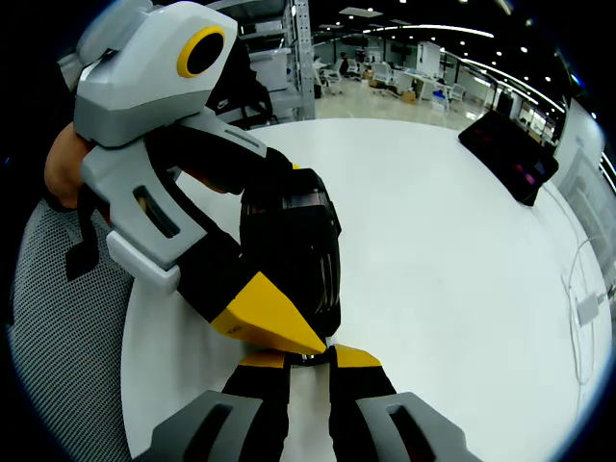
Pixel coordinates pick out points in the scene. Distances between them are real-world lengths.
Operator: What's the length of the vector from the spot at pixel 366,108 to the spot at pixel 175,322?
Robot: About 304 centimeters
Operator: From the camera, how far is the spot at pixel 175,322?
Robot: About 14 centimeters
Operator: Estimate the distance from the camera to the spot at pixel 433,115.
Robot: About 226 centimeters
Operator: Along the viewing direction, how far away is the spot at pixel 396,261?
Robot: About 17 centimeters
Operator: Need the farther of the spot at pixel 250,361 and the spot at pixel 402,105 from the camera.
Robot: The spot at pixel 402,105
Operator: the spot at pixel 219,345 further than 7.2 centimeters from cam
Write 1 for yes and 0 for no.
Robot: 1
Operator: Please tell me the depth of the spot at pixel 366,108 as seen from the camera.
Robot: About 228 centimeters
